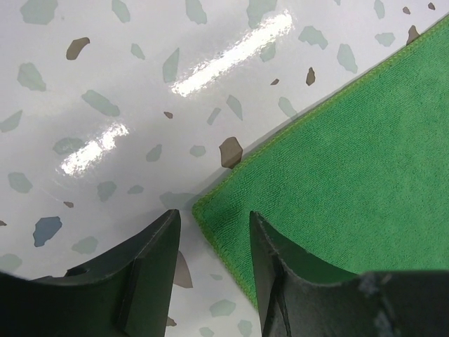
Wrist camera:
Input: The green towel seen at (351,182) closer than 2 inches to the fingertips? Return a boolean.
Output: False
